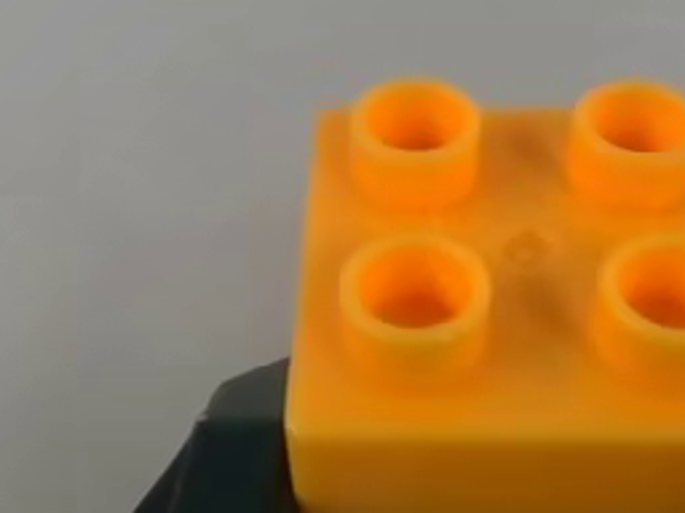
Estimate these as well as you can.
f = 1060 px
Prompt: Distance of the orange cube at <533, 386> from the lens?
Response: Roughly 6.6 cm

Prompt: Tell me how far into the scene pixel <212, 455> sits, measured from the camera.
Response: Roughly 7.0 cm

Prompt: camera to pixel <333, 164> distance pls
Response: Roughly 8.3 cm

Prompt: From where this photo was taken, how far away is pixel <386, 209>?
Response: Roughly 7.8 cm

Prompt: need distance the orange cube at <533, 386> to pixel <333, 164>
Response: Roughly 2.6 cm

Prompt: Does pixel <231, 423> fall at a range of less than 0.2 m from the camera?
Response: Yes

